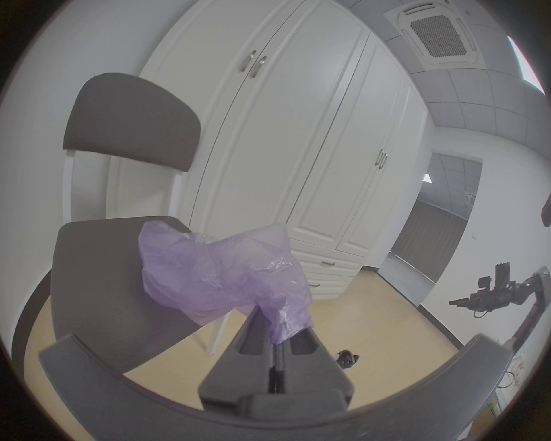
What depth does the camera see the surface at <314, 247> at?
Roughly 80.4cm.
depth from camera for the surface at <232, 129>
Roughly 47.2cm.
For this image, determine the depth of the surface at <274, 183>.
Roughly 59.9cm.
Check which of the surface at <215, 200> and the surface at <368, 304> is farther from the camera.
The surface at <368, 304>.
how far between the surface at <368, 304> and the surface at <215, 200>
Roughly 164.1cm.
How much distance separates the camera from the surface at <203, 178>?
Roughly 51.0cm.
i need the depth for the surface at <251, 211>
Roughly 61.7cm.
